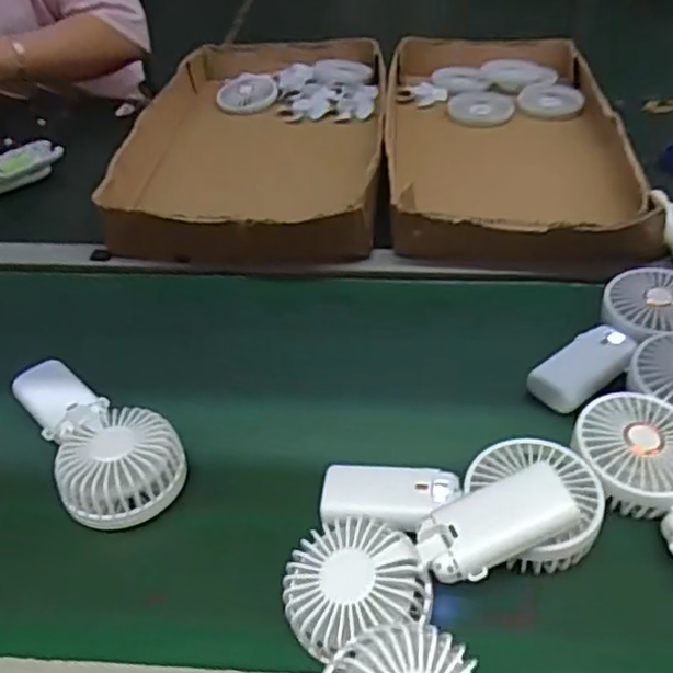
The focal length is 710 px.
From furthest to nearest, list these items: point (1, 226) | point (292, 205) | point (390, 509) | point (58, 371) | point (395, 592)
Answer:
point (1, 226), point (292, 205), point (58, 371), point (390, 509), point (395, 592)

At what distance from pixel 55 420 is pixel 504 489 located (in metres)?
0.337

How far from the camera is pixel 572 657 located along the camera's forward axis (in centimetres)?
44.1

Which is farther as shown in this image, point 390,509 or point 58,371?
point 58,371

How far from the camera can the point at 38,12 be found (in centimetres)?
105.5

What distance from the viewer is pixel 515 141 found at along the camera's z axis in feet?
3.063

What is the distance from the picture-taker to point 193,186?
783mm

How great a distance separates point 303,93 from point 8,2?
1.482ft

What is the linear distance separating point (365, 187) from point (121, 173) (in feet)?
0.921

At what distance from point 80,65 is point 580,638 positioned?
1.044m

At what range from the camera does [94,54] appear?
1.105 m

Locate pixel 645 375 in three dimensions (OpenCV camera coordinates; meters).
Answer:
(0.238, 0.030, 0.549)

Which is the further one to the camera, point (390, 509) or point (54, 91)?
point (54, 91)

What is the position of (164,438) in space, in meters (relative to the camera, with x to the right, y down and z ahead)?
(-0.125, 0.074, 0.518)

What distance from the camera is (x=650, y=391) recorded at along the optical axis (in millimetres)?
537

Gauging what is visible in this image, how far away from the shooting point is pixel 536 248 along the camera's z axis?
0.697 meters

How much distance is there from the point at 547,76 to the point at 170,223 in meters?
0.626

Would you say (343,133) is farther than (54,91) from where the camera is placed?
No

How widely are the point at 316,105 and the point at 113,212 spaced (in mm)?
383

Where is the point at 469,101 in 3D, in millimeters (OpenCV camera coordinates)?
(183, -324, 982)

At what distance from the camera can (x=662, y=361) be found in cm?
55.3

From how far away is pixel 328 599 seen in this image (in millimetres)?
415

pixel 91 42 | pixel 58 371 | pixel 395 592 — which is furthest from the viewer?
pixel 91 42
